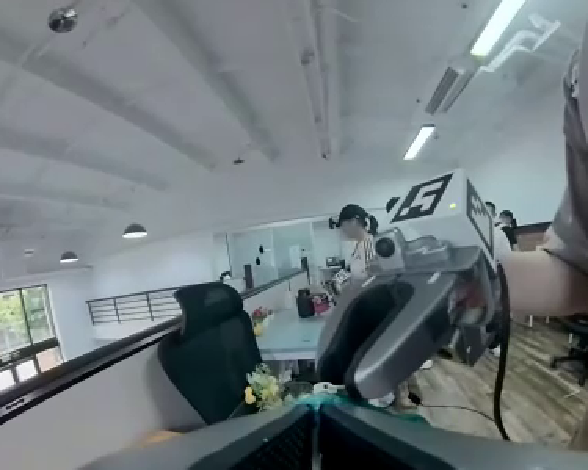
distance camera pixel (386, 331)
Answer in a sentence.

In camera coordinates, pixel (386, 331) has a depth of 0.123 meters.

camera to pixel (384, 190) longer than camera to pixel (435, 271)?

Yes.

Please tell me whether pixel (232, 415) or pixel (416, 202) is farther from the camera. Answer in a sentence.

In this photo, of pixel (232, 415) and pixel (416, 202), the more distant one is pixel (232, 415).

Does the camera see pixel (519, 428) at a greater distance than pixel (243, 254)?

No.

